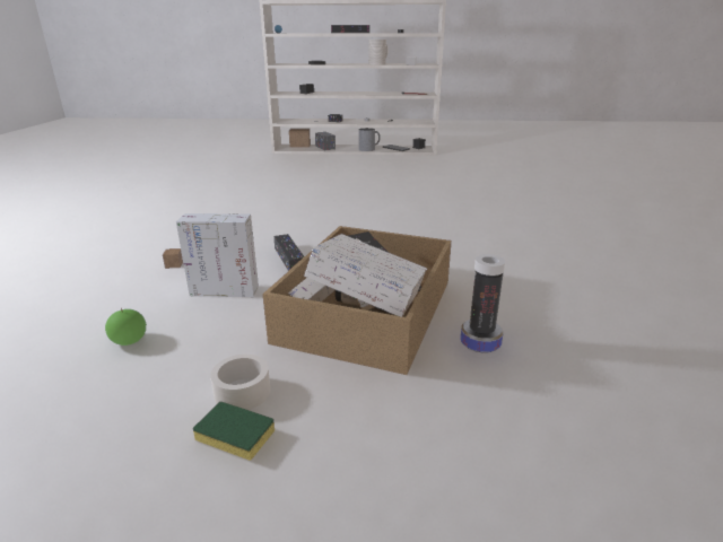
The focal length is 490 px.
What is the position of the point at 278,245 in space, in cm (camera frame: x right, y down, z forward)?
(-23.8, -7.3, 139.6)

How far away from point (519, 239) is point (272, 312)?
34.73 inches

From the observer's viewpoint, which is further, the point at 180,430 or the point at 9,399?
the point at 9,399

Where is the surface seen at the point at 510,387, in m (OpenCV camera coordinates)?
(0.271, 0.214, 0.889)

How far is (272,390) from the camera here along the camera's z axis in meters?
0.89

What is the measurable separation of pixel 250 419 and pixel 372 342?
0.26 meters

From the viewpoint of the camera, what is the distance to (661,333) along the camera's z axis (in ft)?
3.44

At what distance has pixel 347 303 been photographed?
3.757 feet

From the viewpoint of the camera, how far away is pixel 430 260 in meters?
1.24

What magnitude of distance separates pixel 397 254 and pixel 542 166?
4.618ft

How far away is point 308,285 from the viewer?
3.323 ft

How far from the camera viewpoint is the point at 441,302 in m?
1.17

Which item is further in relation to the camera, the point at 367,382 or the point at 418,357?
the point at 418,357

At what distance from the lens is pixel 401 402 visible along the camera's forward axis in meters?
0.85

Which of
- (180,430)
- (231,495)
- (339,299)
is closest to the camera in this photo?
(231,495)

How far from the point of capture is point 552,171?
226.6 centimetres

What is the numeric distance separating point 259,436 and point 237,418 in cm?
5.7
